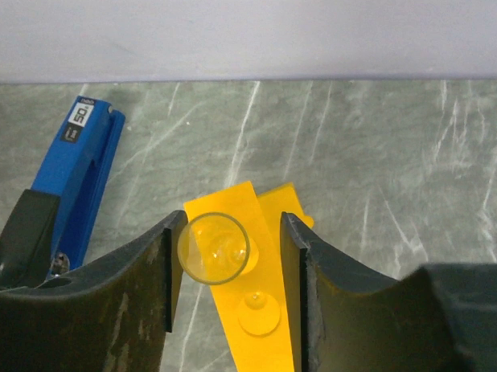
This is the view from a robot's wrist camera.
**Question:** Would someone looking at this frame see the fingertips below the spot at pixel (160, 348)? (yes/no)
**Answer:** no

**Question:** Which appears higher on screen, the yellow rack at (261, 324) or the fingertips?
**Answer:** the fingertips

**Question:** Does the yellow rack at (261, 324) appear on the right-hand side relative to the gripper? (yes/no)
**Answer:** yes

